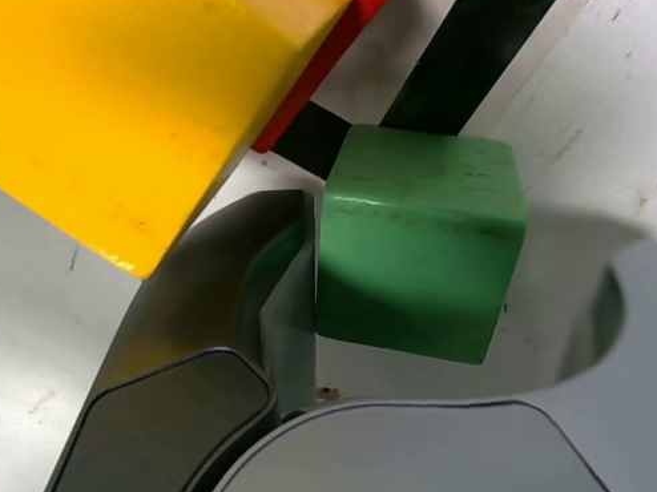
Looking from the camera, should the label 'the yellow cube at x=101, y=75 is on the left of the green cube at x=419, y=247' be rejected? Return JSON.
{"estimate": "no"}
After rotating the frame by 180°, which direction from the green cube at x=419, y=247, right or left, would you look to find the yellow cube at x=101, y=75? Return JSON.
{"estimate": "right"}
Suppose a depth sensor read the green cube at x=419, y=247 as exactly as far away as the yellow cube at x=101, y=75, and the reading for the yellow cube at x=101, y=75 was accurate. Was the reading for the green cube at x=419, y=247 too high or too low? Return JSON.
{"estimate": "too low"}
